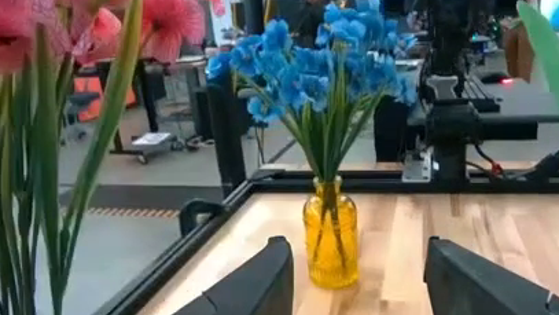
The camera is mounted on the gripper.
Q: pixel (x=418, y=256) vs pixel (x=511, y=312), which is further away
A: pixel (x=418, y=256)
Q: pixel (x=381, y=117) vs pixel (x=96, y=241), which is further away
A: pixel (x=96, y=241)
Q: pixel (x=54, y=196) vs pixel (x=132, y=230), which is further away
A: pixel (x=132, y=230)
Q: Say the depth of pixel (x=327, y=205). Answer in centimetres.
A: 51
